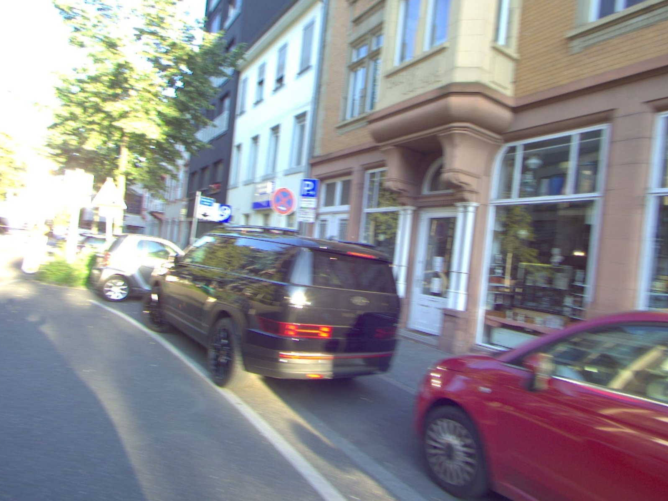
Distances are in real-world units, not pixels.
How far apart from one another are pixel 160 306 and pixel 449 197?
574 cm

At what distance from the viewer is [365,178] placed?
1132cm

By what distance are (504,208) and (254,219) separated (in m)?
11.5

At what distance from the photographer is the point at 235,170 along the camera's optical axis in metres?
20.8

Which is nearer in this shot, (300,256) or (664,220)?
(300,256)

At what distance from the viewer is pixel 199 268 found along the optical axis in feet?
17.8

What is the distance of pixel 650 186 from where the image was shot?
227 inches

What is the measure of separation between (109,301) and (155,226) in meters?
31.0

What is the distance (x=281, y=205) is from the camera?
9.33 metres

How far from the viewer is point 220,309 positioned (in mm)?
4581

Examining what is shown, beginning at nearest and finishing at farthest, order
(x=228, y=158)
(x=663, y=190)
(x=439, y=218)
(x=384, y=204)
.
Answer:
(x=663, y=190), (x=439, y=218), (x=384, y=204), (x=228, y=158)

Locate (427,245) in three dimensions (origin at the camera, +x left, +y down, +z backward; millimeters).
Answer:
(-2104, -104, -9276)

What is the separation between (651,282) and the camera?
19.4 feet

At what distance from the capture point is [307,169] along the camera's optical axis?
1348 centimetres

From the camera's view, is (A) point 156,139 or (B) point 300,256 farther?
(A) point 156,139

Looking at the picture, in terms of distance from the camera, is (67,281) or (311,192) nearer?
(311,192)

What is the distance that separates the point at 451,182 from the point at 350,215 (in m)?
4.31

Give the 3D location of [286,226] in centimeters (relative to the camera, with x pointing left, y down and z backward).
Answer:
(177, -87, -1527)

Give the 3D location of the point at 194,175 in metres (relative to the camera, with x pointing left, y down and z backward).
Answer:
(9.08, -4.72, -26.91)

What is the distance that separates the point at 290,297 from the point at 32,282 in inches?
435

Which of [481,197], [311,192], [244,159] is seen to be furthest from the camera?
[244,159]

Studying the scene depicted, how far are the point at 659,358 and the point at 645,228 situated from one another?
14.9 ft

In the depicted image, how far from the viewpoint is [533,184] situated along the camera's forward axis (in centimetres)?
739
